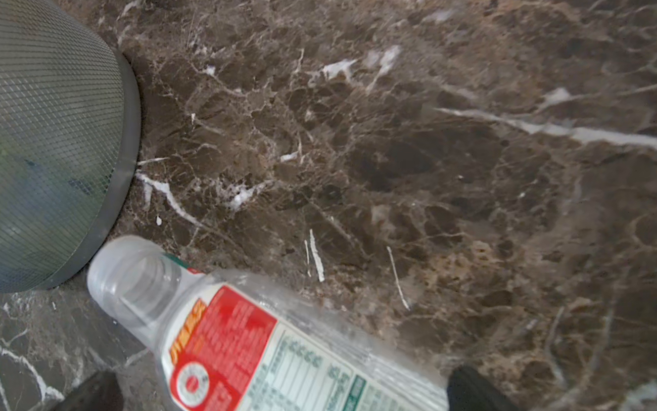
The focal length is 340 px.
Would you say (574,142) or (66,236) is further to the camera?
(66,236)

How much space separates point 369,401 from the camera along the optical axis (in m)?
0.106

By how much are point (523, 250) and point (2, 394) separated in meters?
0.381

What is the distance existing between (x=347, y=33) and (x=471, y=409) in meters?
0.179

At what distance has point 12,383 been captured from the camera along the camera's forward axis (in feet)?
0.806

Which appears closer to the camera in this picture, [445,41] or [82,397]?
[82,397]

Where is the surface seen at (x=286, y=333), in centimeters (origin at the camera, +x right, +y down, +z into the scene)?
(-1.6, 4.2, 12.0)

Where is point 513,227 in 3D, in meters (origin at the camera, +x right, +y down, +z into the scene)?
(0.077, 0.008, 0.157)

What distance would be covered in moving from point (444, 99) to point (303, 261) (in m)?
0.104

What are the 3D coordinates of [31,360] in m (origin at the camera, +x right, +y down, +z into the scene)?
(-0.237, 0.115, 0.243)

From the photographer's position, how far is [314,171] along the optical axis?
191mm

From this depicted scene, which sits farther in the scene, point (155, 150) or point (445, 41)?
point (155, 150)

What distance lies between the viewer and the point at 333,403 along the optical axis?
0.359ft

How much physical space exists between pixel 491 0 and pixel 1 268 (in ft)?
1.087

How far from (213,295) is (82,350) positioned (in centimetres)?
17.3

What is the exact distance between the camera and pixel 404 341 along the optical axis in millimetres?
162

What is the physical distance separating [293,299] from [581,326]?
4.71 inches

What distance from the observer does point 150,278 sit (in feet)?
0.522

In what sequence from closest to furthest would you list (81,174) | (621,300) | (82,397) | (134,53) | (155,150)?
(82,397)
(621,300)
(81,174)
(155,150)
(134,53)

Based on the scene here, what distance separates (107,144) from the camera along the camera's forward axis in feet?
0.701

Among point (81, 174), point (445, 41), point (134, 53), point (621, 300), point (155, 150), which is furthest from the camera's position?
point (134, 53)

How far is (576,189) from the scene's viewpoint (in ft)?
0.500

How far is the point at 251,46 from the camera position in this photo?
222 millimetres
